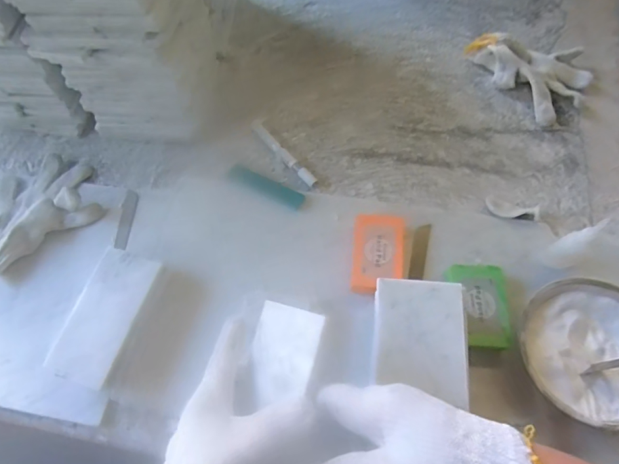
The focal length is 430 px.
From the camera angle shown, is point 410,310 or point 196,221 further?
point 196,221

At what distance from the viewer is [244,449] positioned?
285 millimetres

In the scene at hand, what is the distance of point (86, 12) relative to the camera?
461mm

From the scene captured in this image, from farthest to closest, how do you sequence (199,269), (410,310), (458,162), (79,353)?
(458,162), (199,269), (79,353), (410,310)

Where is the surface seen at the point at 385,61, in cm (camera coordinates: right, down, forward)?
(11.9, -27.0, 69.2)

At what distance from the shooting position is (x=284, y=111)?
662 mm

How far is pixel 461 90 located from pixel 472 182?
0.541 feet

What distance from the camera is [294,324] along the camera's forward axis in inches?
13.09

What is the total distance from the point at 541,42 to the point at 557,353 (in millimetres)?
497

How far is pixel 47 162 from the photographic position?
63.3cm

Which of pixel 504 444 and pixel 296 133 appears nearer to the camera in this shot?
pixel 504 444

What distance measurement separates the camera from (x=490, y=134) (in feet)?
2.083

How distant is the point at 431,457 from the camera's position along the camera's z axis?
0.842ft

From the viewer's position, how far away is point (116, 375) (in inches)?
18.75

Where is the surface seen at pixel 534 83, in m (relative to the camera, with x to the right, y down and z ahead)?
(0.320, -0.212, 0.635)

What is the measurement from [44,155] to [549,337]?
727 mm

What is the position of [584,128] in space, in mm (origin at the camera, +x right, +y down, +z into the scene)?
(392, -149, 640)

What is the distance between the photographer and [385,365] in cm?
39.9

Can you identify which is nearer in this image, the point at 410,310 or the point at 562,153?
the point at 410,310

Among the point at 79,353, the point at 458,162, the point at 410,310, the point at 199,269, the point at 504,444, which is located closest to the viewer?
the point at 504,444

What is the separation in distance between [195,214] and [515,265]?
1.336ft

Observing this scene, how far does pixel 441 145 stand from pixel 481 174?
0.226ft

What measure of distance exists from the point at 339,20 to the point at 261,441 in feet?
2.199
